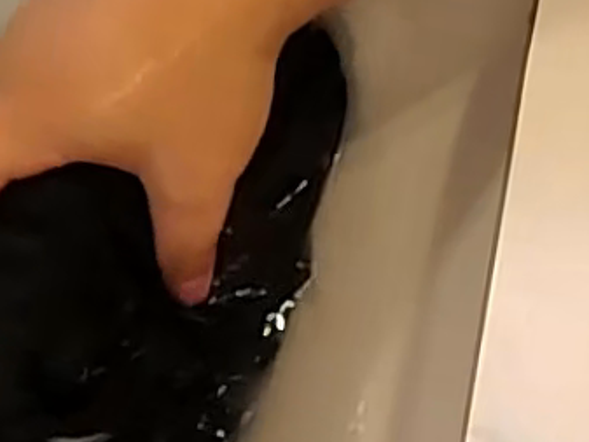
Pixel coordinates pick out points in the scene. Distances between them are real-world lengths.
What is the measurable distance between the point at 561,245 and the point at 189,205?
0.378 ft

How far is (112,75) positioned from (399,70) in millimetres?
120

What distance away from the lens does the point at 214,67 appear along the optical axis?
0.31m

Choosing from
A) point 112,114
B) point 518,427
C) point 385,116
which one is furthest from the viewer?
point 385,116

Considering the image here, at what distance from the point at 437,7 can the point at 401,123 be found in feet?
0.14

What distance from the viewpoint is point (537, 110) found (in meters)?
0.32

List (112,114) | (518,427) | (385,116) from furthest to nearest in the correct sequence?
(385,116) > (112,114) > (518,427)

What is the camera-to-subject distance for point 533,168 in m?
0.31

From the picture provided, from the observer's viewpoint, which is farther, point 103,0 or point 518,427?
point 103,0

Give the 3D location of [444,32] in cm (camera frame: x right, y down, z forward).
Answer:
(5.4, -6.8, 37.4)

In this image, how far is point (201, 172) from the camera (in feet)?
1.06

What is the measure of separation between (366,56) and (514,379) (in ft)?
0.50

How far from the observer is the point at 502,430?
0.933 ft

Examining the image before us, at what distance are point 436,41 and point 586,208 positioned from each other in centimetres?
10.1

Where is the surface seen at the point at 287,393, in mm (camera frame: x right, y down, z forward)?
(-2, 65, 392)

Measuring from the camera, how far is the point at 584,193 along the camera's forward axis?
1.010 ft

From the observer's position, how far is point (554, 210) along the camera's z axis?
30.7cm

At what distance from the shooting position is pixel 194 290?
1.193 ft

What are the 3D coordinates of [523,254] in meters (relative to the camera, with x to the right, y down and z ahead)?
(0.067, 0.010, 0.302)

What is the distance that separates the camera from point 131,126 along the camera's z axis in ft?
1.03

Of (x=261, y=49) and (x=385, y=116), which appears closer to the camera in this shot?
(x=261, y=49)

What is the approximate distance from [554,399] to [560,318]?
2.3 centimetres
